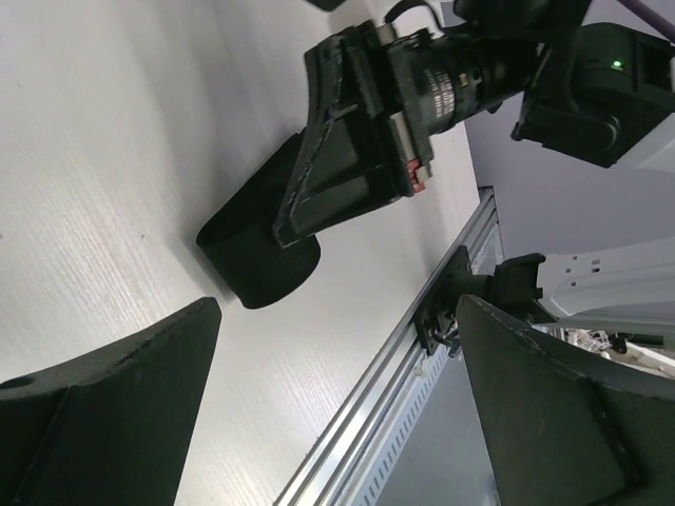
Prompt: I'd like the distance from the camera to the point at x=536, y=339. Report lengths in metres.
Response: Around 0.099 metres.

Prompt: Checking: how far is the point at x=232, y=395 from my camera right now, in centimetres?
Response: Around 30.7 centimetres.

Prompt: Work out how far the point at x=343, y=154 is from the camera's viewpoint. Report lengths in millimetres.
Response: Approximately 258 millimetres.

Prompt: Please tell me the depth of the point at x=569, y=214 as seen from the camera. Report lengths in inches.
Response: Depth: 30.1 inches.

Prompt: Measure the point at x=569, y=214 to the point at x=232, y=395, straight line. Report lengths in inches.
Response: That's roughly 27.9 inches.

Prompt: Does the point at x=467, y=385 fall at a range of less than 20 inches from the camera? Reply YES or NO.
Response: NO.

